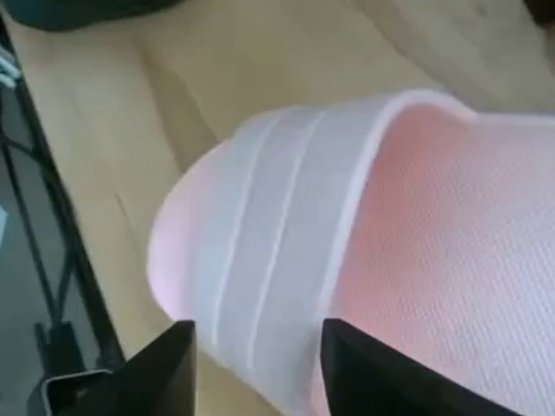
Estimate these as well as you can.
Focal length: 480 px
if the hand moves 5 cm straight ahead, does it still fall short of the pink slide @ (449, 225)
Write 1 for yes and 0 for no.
0
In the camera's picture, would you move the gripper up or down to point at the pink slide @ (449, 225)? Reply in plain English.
It's up.
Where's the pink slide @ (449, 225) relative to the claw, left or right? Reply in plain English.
I'd say right.
